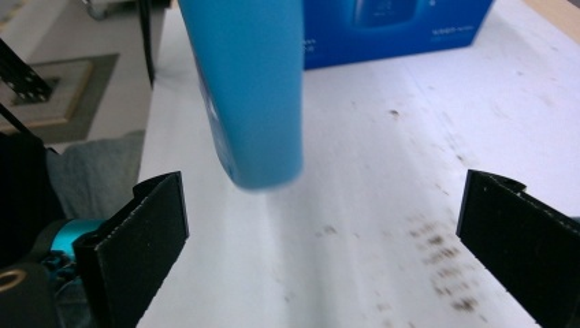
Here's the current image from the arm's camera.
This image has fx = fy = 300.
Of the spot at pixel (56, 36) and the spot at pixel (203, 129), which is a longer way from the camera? the spot at pixel (56, 36)
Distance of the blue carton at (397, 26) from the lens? approximately 31.5 cm
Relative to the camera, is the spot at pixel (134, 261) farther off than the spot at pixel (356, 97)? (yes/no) no
